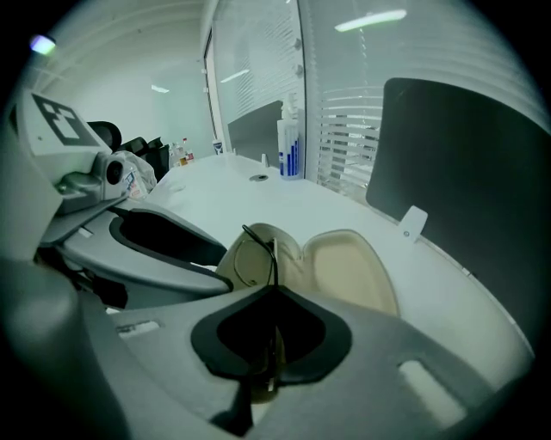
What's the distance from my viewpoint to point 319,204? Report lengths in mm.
About 293 millimeters.
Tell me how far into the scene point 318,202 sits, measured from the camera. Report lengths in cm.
About 30.0 centimeters.
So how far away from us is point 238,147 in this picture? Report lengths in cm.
About 84.1 centimeters.
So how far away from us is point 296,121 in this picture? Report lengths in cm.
About 31.3 centimeters.
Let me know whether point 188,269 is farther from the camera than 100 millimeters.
No.
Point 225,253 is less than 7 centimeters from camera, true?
No.
